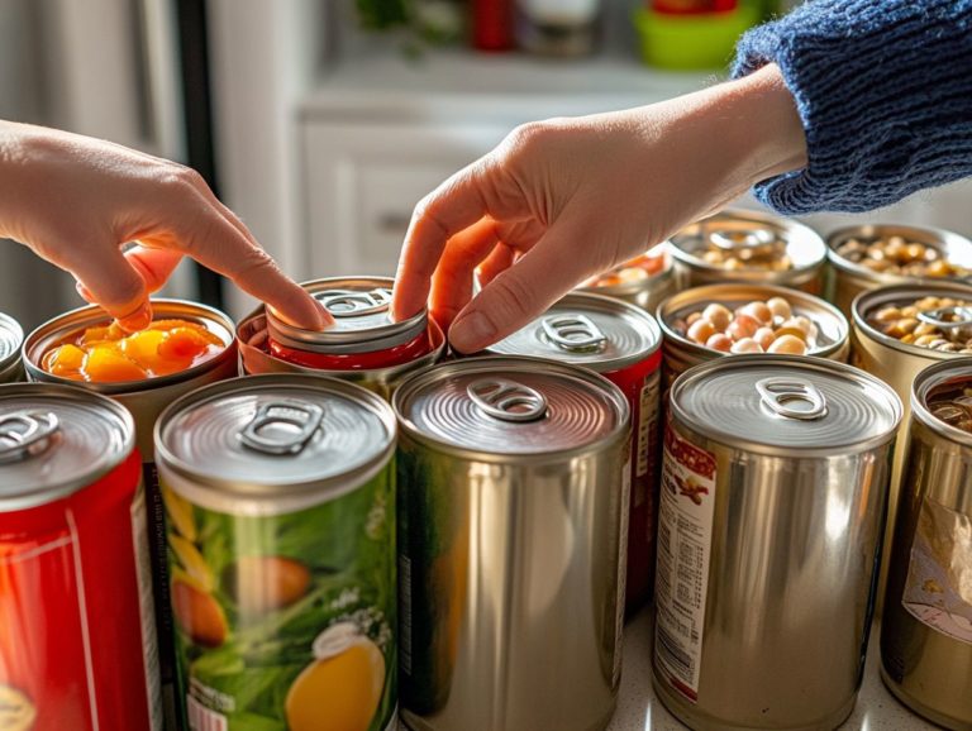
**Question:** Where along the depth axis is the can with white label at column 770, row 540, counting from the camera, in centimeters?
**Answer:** Approximately 58.7 centimeters

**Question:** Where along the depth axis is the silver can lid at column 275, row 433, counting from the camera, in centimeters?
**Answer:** Approximately 55.7 centimeters

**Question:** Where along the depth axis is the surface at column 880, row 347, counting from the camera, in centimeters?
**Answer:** Approximately 66.6 centimeters

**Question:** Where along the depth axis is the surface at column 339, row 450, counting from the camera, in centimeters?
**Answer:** Approximately 54.8 centimeters

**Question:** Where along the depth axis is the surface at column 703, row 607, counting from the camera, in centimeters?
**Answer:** Approximately 60.8 centimeters

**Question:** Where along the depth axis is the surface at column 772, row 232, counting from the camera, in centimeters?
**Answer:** Approximately 83.8 centimeters

